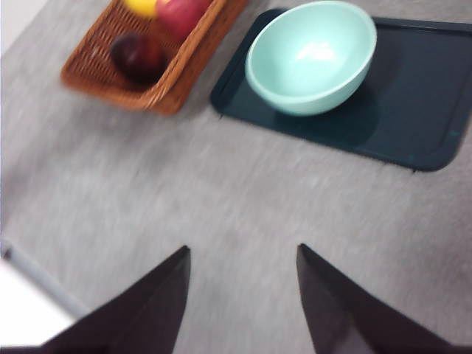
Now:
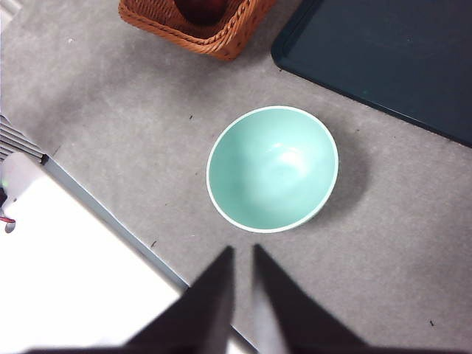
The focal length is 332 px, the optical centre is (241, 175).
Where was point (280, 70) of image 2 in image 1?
[220, 117]
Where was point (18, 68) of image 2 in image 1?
out of view
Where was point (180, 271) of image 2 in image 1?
hidden
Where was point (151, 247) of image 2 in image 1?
hidden
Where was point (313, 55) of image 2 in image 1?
[248, 99]
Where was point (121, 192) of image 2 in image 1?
[68, 260]
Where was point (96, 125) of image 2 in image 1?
[43, 193]
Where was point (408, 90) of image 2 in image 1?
[339, 120]
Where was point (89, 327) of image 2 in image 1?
out of view
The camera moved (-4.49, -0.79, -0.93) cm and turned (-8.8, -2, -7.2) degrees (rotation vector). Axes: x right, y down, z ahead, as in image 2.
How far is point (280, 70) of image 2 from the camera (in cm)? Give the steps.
Match in image 1: (220, 117)
Lens distortion: small
Without the rotation = (220, 117) rotated by (8.8, 2, 7.2) degrees = (242, 61)
Disparity in x = 242 - 280 = -38 px
Pixels from centre = 242 - 241 = 1 px
Depth = (focal length × move right - pixels from centre × move ahead) / disparity = (332 × (-4.49) - 1 × (-0.93)) / (-38) = (-1490.68 - (-0.93)) / (-38) = -1489.75 / (-38) = 39.2 cm
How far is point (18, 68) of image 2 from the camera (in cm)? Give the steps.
Match in image 1: out of view, so can't triangulate
Depth ≈ 57.6 cm
